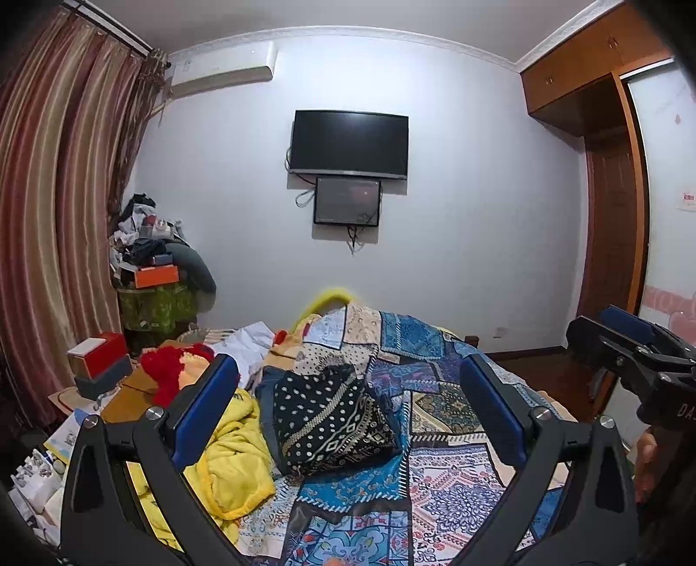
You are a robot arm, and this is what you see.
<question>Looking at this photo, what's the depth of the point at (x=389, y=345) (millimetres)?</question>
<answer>Looks like 885 mm.</answer>
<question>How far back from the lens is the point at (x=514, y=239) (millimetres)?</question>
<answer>Close to 1690 mm.</answer>
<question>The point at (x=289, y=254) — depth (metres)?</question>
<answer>1.703 m or so.</answer>
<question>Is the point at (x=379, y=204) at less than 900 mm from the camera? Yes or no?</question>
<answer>No.</answer>
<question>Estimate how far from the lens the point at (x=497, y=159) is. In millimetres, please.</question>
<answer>It's roughly 1570 mm from the lens.</answer>
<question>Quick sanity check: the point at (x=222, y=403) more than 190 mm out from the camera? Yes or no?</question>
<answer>No.</answer>
